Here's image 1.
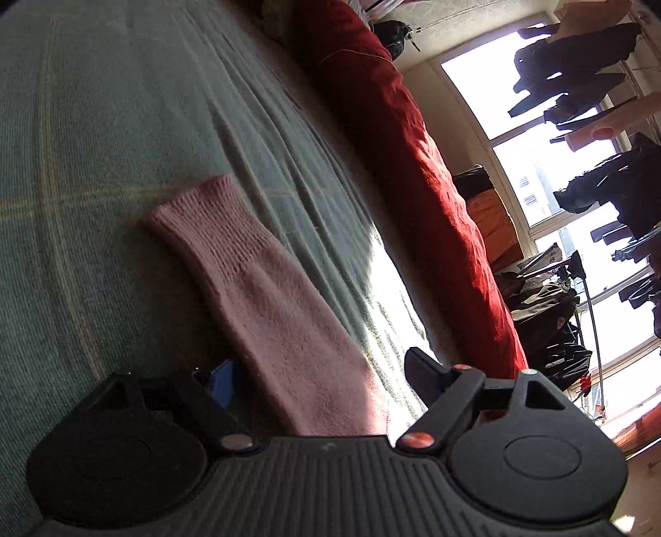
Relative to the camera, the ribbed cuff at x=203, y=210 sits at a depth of 15 cm.
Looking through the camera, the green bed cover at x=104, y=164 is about 11 cm away.
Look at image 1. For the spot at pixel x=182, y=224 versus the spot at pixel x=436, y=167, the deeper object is the spot at pixel x=436, y=167.
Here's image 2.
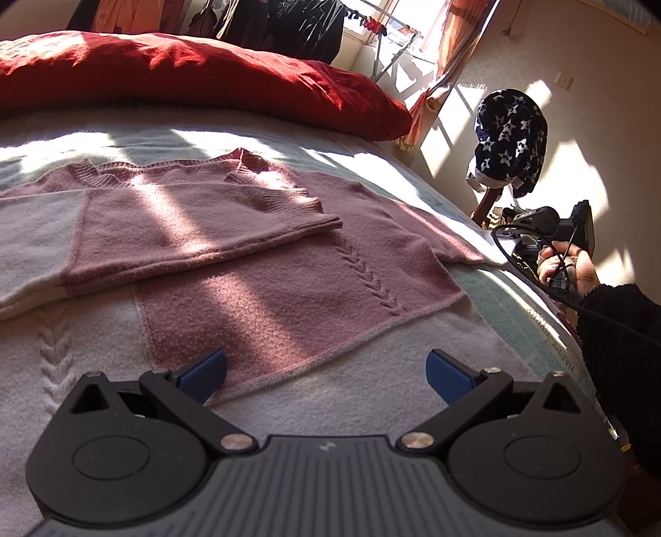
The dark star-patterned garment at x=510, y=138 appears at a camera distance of 83 cm.
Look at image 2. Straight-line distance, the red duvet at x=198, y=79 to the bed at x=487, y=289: 61 cm.
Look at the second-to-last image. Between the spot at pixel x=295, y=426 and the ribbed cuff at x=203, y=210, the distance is 12 cm.
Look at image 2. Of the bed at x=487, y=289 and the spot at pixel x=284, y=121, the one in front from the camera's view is the bed at x=487, y=289.
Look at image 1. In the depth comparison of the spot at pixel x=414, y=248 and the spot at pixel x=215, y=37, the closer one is the spot at pixel x=215, y=37.
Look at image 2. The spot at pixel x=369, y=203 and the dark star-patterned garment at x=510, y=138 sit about 81 cm from each other.
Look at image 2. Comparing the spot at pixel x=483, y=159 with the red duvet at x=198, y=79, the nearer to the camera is the red duvet at x=198, y=79.
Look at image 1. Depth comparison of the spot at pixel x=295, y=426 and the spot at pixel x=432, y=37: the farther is the spot at pixel x=432, y=37.
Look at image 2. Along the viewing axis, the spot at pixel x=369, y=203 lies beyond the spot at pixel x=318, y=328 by 19 cm.
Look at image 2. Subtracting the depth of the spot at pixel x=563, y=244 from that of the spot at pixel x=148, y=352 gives -22 cm.
